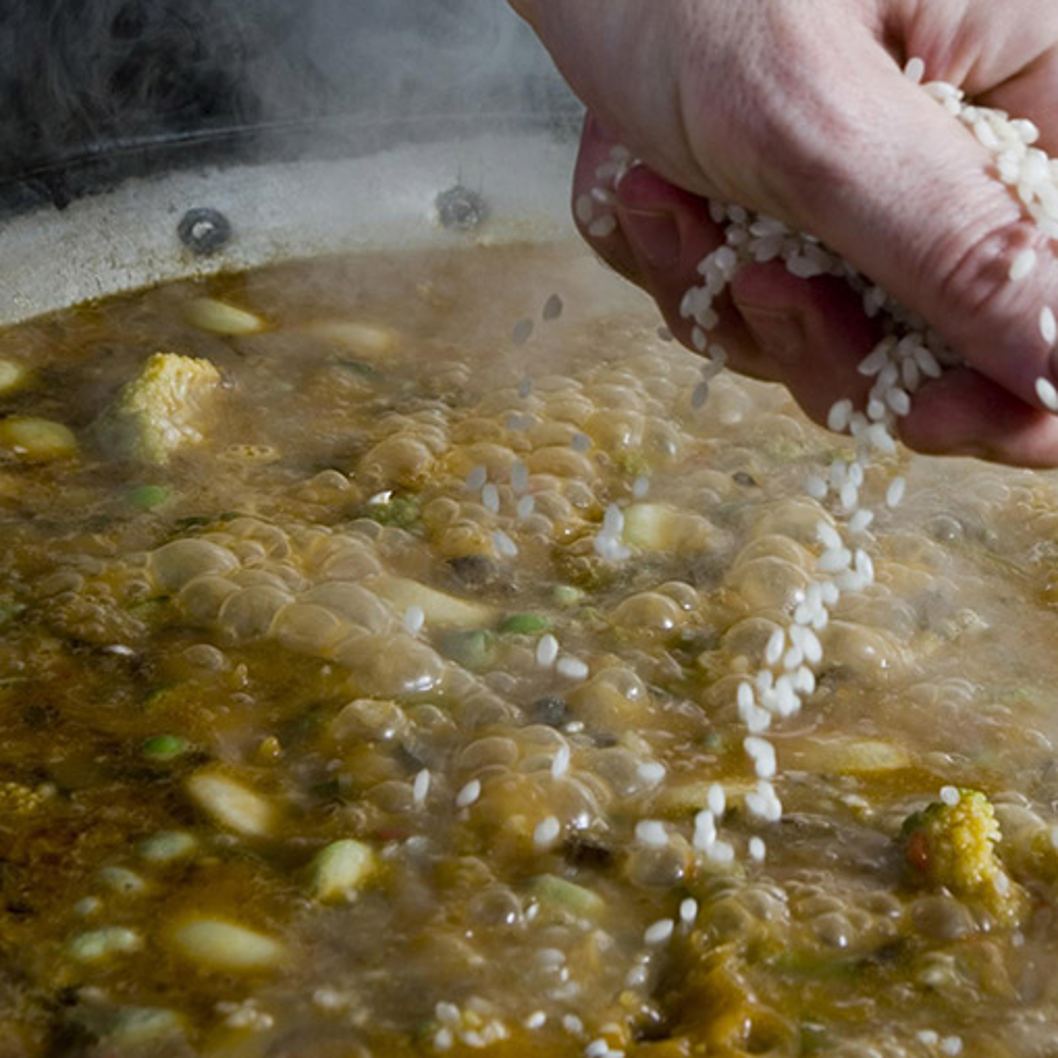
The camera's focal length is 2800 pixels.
What's the biggest dimension of the green vegetable piece seen at (225, 944)?
Answer: Roughly 18 mm.
